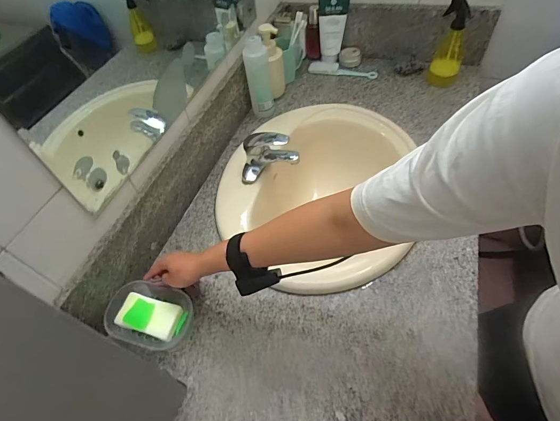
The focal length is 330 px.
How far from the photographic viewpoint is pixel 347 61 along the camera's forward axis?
39.41 inches

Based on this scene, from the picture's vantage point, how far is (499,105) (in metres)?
0.26

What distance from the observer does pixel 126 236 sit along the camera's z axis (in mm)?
570

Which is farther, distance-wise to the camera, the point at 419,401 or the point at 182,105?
the point at 182,105

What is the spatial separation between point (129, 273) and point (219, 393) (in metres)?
0.27

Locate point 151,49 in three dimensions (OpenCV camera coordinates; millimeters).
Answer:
(-468, -584, 1156)

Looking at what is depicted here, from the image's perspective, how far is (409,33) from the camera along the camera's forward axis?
956 millimetres

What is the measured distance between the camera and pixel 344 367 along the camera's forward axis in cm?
53.6

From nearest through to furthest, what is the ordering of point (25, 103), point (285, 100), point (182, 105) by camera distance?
point (182, 105)
point (285, 100)
point (25, 103)

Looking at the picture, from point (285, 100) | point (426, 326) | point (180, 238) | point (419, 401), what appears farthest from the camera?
point (285, 100)

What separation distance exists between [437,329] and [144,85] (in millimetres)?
986

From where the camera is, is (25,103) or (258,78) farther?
(25,103)

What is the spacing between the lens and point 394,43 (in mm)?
984

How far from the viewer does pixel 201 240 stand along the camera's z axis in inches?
27.46

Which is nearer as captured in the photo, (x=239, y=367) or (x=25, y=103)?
(x=239, y=367)

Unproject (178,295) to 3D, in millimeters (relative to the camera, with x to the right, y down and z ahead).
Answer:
(-180, 148, 579)

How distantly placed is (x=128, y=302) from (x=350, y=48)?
91.7cm

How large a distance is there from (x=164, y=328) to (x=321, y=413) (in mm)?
277

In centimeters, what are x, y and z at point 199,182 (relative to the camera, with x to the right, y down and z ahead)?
(-18.9, -6.5, 75.4)

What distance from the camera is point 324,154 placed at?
2.773 ft

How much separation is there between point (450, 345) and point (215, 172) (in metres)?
0.58

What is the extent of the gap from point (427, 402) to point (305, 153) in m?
0.56

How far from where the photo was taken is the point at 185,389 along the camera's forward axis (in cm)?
53.1
